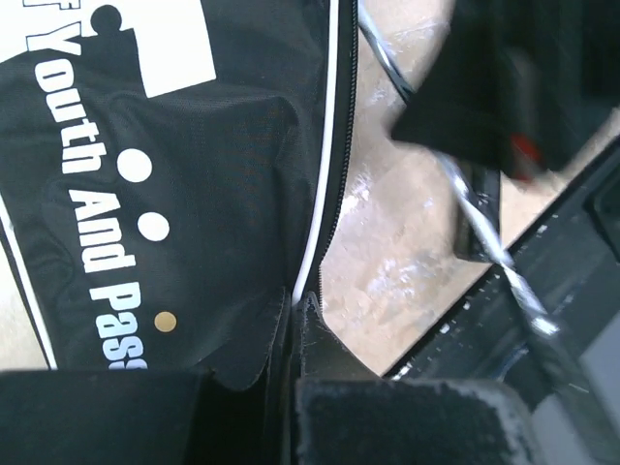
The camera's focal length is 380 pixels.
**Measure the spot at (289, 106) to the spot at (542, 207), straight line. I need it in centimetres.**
Around 25.1 centimetres

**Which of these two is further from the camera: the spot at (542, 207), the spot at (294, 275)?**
The spot at (542, 207)

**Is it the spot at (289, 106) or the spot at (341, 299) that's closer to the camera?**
The spot at (289, 106)

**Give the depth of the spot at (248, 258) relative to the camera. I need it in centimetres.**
Around 13.9 centimetres

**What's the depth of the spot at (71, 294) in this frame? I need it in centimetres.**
Around 13.5 centimetres

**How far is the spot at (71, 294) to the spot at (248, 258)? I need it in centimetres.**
Around 6.5 centimetres

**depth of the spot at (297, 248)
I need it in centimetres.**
Around 13.6 centimetres

